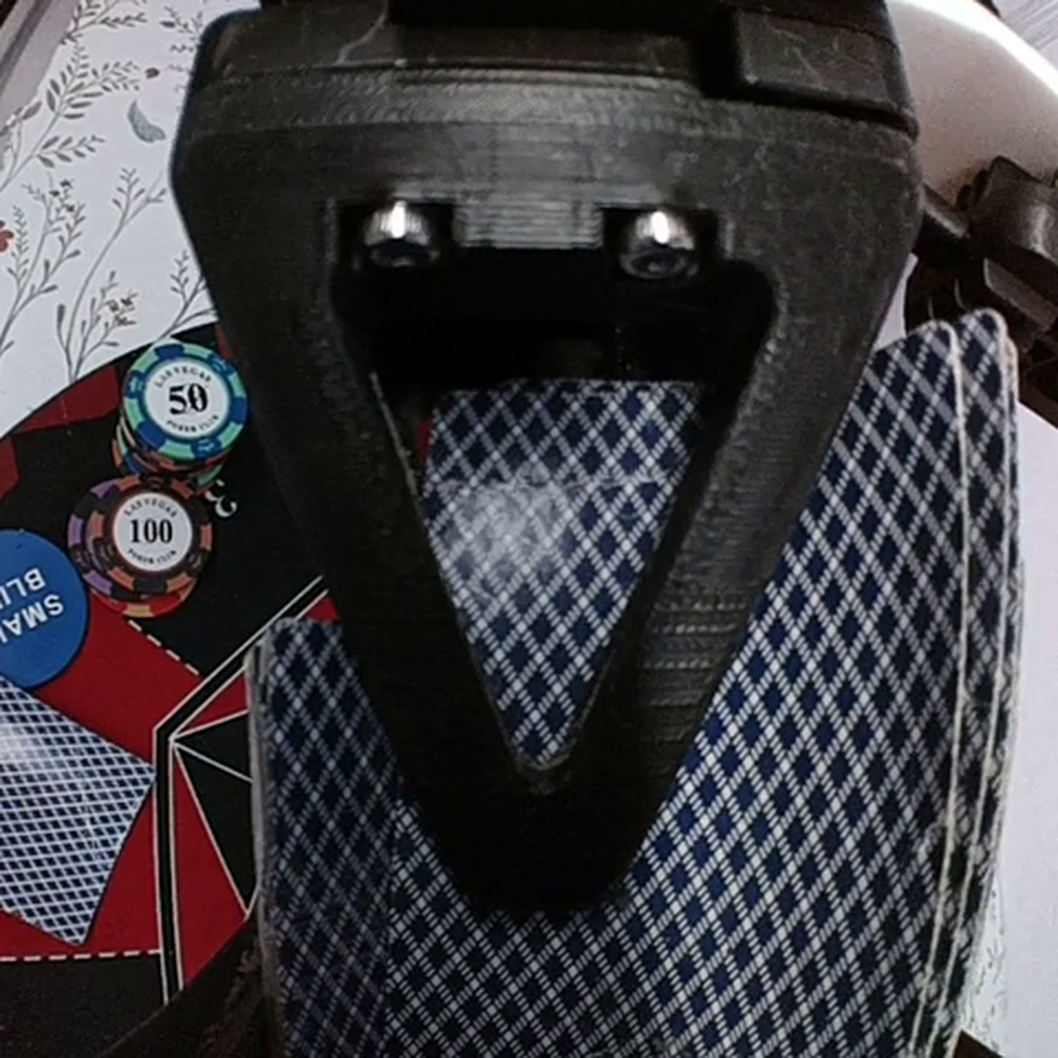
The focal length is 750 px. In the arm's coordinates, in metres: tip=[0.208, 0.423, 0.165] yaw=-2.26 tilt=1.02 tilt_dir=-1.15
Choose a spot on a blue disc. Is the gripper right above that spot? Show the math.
Blue disc: pixel (14, 605)
Spot straight below the gripper: (533, 908)
Gap right in the picture ≈ -0.082 m
Gap up in the picture ≈ 0.068 m
Picture right, in the arm's axes = (cos(yaw), sin(yaw)) = (cos(-2.26), sin(-2.26)) = (-0.636, -0.772)
Picture up, in the arm's axes = (-sin(yaw), cos(yaw)) = (0.772, -0.636)
Move = gap right × picture right + gap up × picture up = -0.082 × (-0.636, -0.772) + 0.068 × (0.772, -0.636) = (0.105, 0.020) m
Goal = tip + move = (0.208, 0.423) + (0.105, 0.020) = (0.313, 0.443) m
Length of the move = √(0.105² + 0.020²) = 0.107 m
Lined up (within 0.02 m)? 0.107 ≥ 0.02, so no
